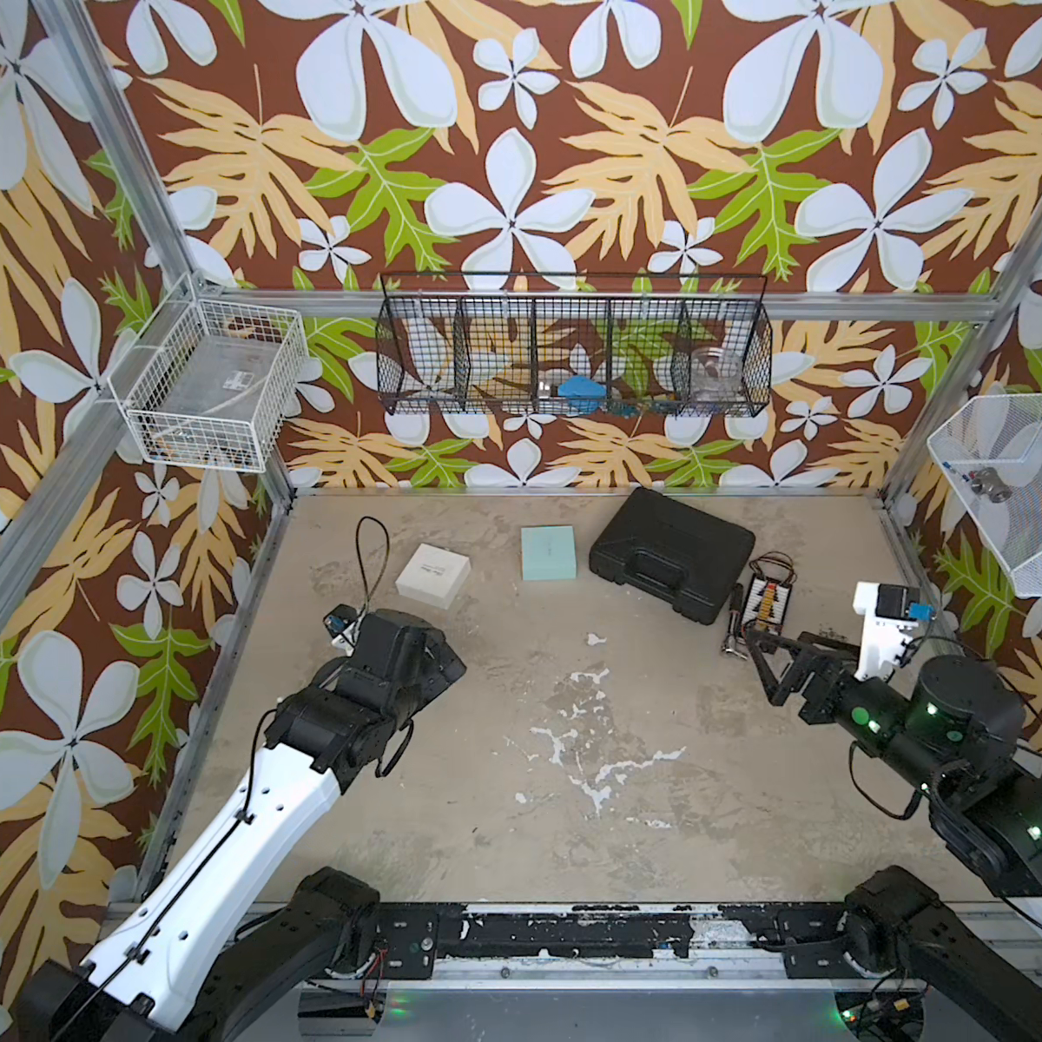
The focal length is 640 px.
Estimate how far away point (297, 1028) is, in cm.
71.5
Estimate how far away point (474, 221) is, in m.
0.872
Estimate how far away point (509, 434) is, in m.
1.172
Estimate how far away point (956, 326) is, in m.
1.002
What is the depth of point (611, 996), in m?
0.738
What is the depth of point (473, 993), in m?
0.732
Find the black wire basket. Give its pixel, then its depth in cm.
(537, 343), 99.0 cm
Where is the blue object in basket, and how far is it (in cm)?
(582, 394), 95.6 cm
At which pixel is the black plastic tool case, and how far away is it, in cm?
(692, 558), 106.4 cm
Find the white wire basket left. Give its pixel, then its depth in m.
(213, 385), 0.867 m
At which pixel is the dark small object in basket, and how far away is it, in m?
(986, 481), 0.875 m
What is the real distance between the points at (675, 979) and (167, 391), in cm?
97.9
